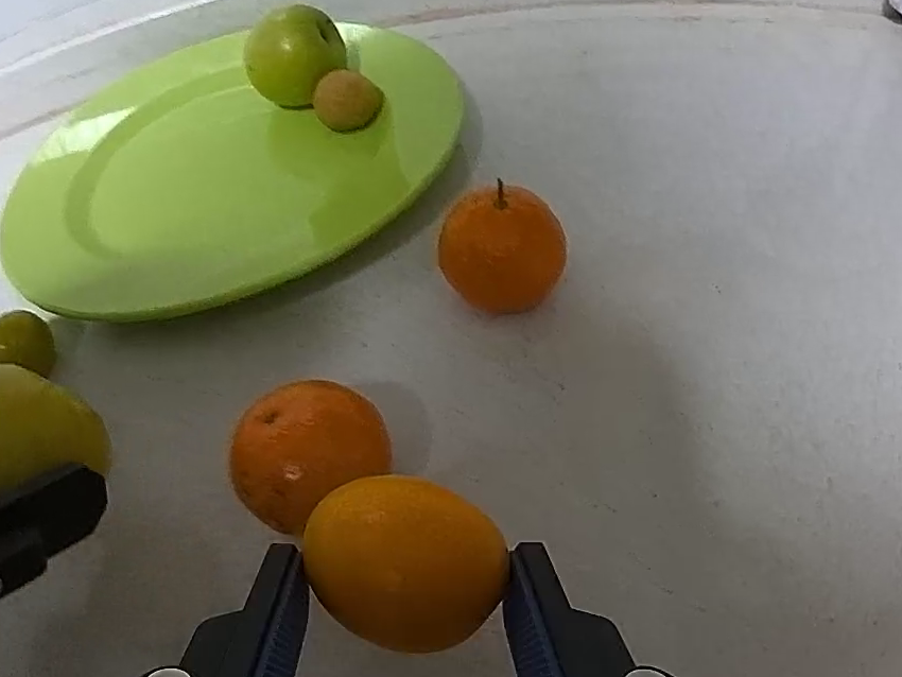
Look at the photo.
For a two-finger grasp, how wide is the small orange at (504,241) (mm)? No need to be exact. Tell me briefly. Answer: 41 millimetres or so.
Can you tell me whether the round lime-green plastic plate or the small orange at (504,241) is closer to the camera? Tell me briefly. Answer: Going with the small orange.
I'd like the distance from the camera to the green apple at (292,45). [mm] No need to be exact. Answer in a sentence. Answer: The depth is 268 millimetres.
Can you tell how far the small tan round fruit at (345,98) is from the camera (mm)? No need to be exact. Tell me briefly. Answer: Roughly 266 millimetres.
